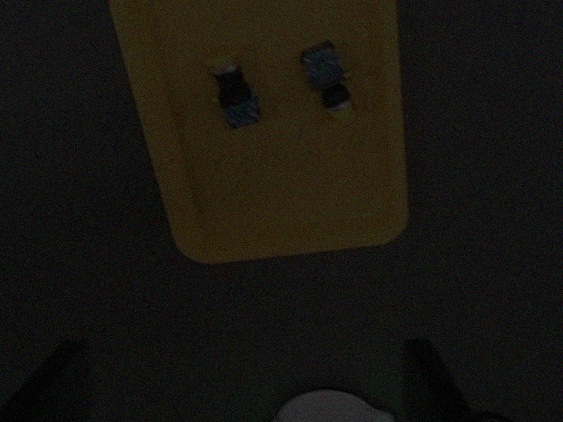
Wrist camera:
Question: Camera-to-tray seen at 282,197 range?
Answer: 0.616 meters

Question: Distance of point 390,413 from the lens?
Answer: 0.787 meters

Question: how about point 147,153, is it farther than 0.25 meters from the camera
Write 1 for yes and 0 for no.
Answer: 1

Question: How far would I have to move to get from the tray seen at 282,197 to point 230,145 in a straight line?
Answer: 0.087 meters

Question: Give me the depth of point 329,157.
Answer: 0.590 meters

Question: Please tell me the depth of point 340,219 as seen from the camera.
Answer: 0.628 meters

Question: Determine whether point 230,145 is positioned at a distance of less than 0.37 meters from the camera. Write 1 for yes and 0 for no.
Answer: 0

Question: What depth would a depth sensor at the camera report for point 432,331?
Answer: 0.711 meters

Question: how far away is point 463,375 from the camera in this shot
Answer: 0.748 meters

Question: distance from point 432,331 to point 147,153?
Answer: 0.429 meters

